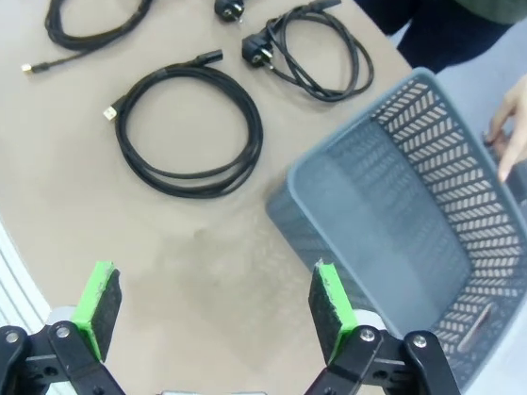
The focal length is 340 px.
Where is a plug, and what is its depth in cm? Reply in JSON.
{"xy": [257, 48], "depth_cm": 39.6}
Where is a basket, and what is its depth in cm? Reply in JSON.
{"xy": [400, 202], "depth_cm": 41.7}
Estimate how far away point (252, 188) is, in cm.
39.0
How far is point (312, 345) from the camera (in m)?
0.363
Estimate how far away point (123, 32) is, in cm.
39.1
